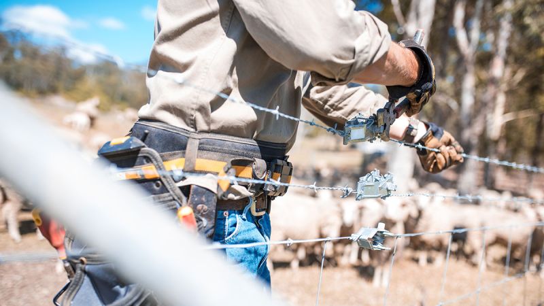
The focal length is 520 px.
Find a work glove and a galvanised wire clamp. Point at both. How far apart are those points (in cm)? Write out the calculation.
Work glove: pixel (420, 84), depth ~ 108.9 cm
Galvanised wire clamp: pixel (372, 237), depth ~ 114.4 cm
Gap across the image ~ 33.9 cm
Depth gap = 114.4 - 108.9 = 5.5 cm
Straight-line distance = sqrt(gap across the image**2 + depth gap**2) = sqrt(33.9**2 + 5.5**2) = 34.3 cm
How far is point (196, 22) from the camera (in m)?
0.98
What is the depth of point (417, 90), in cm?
109.5
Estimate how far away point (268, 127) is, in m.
1.09
